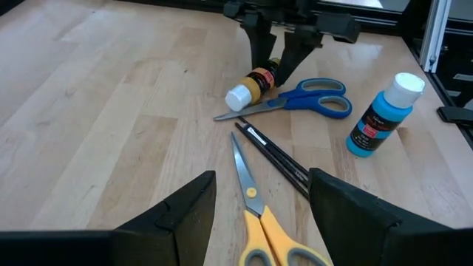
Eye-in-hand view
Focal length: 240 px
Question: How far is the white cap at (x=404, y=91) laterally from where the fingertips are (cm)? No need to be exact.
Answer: Something like 14 centimetres to the right.

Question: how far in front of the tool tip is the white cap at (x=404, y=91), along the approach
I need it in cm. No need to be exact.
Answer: About 11 centimetres, forward only.

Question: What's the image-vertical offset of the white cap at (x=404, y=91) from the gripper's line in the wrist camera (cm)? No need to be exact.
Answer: Looks like 2 centimetres up.

